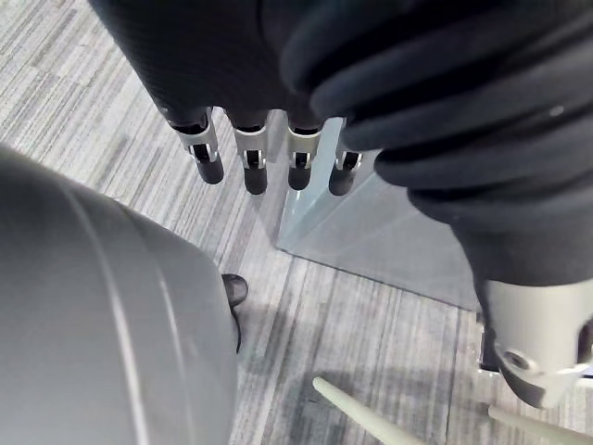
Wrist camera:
The spot at (329, 217) from the spot at (441, 350), distance (cm)? Tell me briefly. Between the spot at (329, 217) and the spot at (441, 350), the distance is 42.9cm.
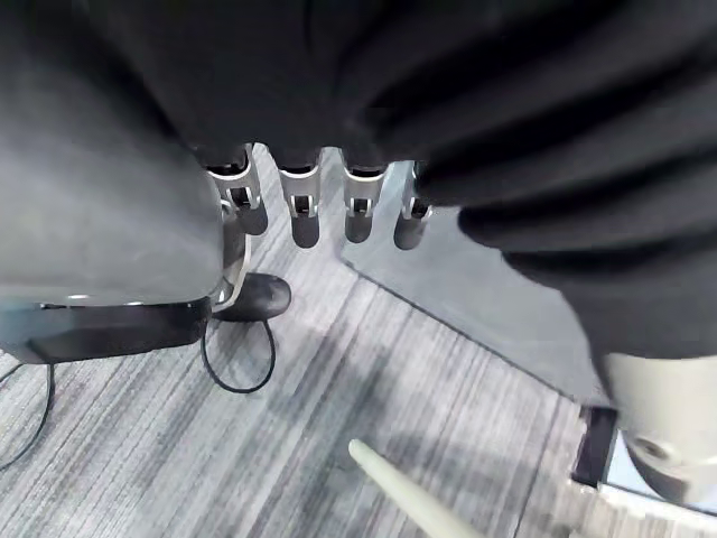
The spot at (691, 452) from the spot at (524, 22), distance (cm)? Tell me briefly. Between the spot at (691, 452) and the spot at (524, 22), the distance is 23.5cm.
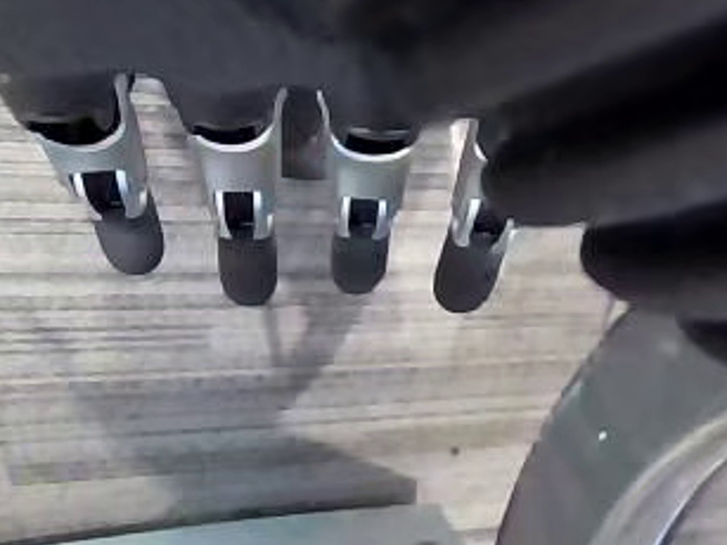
The spot at (635, 221) from the spot at (202, 100), distance (cm)? Tell me briefly. Between the spot at (635, 221) and the spot at (202, 100), the distance is 9.7cm.
